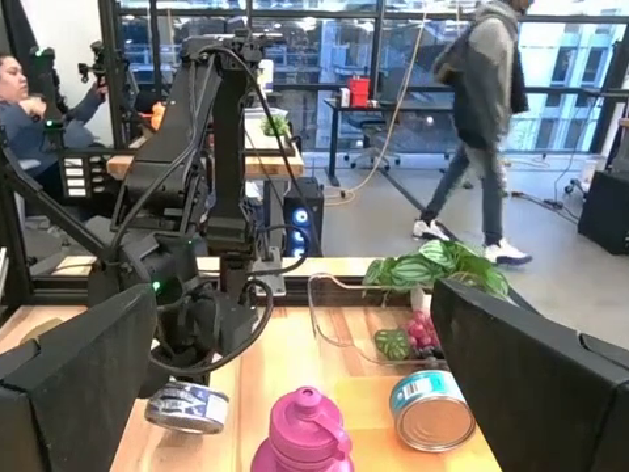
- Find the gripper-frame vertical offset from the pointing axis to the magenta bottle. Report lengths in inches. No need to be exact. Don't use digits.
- Six inches down
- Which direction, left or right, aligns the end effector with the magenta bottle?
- Right
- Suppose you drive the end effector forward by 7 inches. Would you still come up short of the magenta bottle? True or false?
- False
